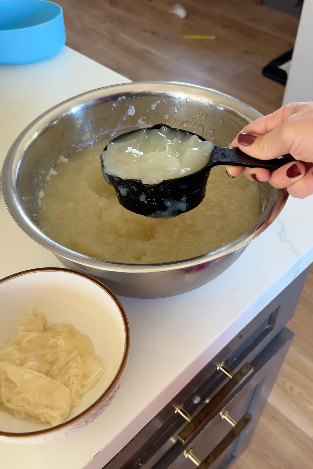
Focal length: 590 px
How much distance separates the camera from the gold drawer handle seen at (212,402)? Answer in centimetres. 55.5 centimetres.
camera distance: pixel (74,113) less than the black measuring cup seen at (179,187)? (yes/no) No.
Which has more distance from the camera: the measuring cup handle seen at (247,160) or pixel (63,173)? Pixel (63,173).
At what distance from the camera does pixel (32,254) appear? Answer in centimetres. 53.9 centimetres.
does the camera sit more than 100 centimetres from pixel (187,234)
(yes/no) No.
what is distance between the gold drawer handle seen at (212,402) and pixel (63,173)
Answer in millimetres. 268 millimetres.
